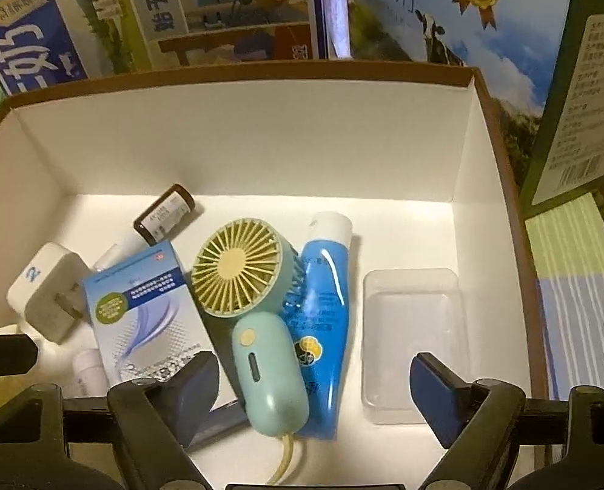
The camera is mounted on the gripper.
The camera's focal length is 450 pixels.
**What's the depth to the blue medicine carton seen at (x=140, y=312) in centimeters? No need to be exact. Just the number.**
25

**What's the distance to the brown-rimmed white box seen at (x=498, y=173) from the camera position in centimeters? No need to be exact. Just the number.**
20

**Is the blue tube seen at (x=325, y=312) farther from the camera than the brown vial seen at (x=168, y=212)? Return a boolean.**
false

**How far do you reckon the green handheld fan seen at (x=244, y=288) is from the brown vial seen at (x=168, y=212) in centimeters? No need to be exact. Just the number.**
11

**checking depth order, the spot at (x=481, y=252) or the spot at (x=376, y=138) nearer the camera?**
spot at (x=481, y=252)

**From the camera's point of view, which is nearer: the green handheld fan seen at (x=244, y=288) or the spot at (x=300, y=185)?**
green handheld fan seen at (x=244, y=288)

